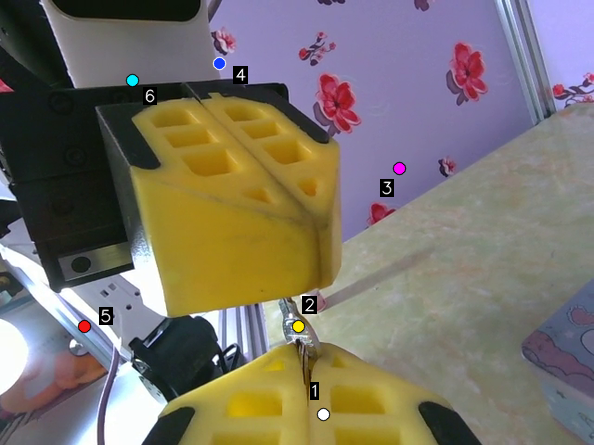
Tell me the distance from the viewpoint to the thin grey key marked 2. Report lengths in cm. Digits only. 8.5
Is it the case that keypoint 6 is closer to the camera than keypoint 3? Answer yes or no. yes
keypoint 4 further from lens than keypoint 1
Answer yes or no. yes
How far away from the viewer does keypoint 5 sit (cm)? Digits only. 58.5
